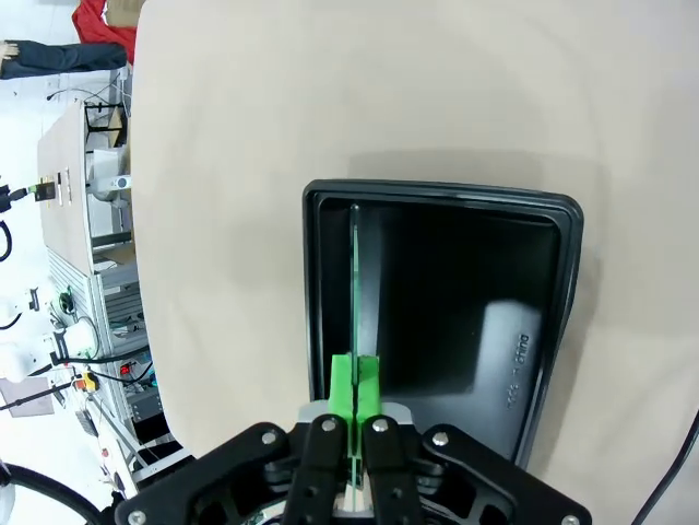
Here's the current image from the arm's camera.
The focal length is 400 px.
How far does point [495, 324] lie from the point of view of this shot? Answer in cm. About 18.5 cm.
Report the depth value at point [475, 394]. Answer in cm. About 19.8 cm.
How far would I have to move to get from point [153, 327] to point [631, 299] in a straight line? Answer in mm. About 483 mm.
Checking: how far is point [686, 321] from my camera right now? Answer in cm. About 12.6 cm.
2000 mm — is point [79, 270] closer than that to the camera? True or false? True.
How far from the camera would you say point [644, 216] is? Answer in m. About 0.133 m.
